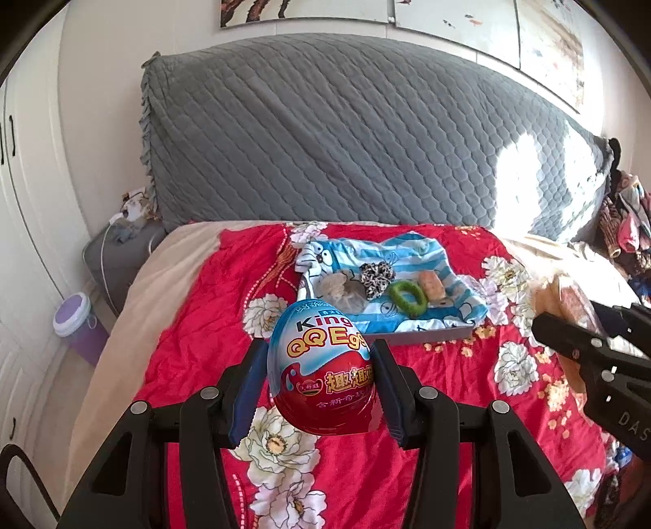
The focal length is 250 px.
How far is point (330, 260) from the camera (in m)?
0.537
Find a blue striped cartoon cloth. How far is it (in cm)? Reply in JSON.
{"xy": [407, 252], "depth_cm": 53.6}
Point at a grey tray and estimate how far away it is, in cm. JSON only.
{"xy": [427, 336], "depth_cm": 39.1}
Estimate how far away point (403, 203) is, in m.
0.735
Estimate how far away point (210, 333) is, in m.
0.396
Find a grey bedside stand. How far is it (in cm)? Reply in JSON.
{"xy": [118, 252], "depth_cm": 70.1}
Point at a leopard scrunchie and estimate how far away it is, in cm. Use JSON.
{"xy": [376, 275], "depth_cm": 48.5}
